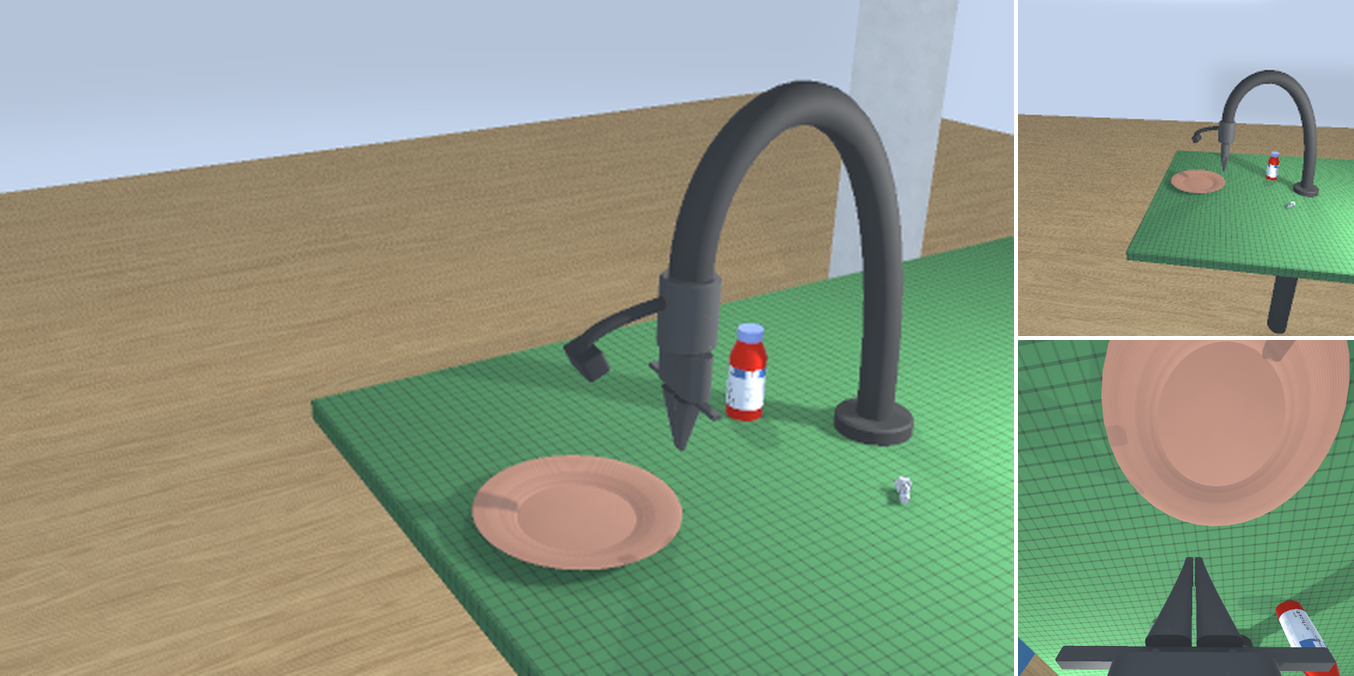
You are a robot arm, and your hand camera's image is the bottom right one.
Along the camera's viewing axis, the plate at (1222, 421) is 15.8 cm out.
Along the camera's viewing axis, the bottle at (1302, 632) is 23.2 cm out.
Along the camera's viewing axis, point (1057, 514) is 21.6 cm out.
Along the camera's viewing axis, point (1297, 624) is 24.2 cm out.
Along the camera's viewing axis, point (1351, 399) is 14.9 cm out.
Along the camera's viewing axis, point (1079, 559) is 24.8 cm out.
